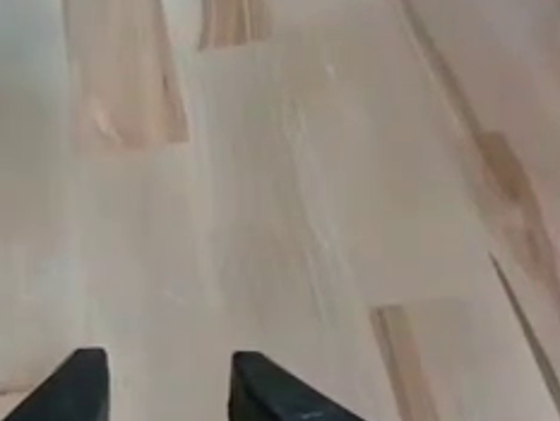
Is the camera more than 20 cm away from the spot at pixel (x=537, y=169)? yep
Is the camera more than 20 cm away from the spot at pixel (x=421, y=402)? yep
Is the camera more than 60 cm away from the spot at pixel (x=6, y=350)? nope
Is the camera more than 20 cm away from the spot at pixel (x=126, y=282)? yep
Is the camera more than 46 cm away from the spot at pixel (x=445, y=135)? nope
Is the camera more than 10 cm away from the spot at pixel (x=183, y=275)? yep
